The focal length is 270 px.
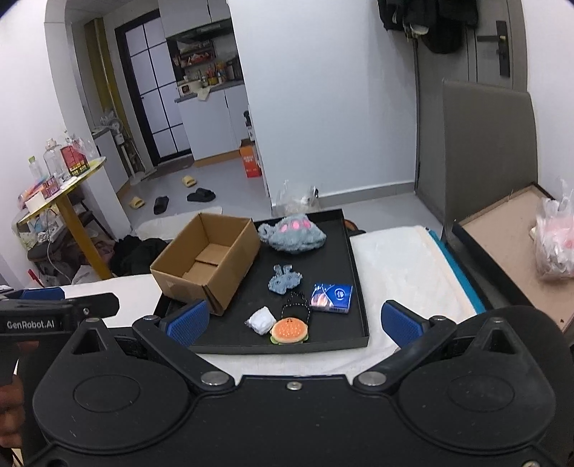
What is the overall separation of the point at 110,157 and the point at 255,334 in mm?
2854

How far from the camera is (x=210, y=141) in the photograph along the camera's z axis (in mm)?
2465

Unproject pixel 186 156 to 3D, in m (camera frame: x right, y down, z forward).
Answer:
(-1.311, -0.975, 2.983)

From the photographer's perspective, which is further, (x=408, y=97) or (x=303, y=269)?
(x=408, y=97)

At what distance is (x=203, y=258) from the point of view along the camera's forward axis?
621 millimetres

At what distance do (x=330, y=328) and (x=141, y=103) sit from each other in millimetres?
3342

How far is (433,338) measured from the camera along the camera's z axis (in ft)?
0.237

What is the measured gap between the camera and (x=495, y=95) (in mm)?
477

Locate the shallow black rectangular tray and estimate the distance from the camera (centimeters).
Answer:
[356, 288], 49.6 centimeters

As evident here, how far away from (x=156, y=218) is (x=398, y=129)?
1.815 m

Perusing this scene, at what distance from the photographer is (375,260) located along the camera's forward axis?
526 mm

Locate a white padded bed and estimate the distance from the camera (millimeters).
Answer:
(395, 262), 509 millimeters

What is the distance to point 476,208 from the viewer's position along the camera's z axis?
1.931 ft

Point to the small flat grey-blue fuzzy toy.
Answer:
(284, 280)

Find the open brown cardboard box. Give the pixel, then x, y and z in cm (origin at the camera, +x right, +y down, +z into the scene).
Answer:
[206, 260], at (-20.8, 5.8, 61.4)

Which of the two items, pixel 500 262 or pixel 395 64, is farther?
pixel 395 64

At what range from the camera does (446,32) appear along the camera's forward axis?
0.683 m

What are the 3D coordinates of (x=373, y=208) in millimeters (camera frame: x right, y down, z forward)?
(475, -169, 1536)

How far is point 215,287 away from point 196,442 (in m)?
0.441

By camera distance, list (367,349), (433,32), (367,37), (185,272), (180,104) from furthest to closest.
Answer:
(180,104) > (367,37) > (433,32) > (185,272) > (367,349)

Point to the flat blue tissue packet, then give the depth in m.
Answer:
[332, 297], 0.468 m

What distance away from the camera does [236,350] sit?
41.0cm
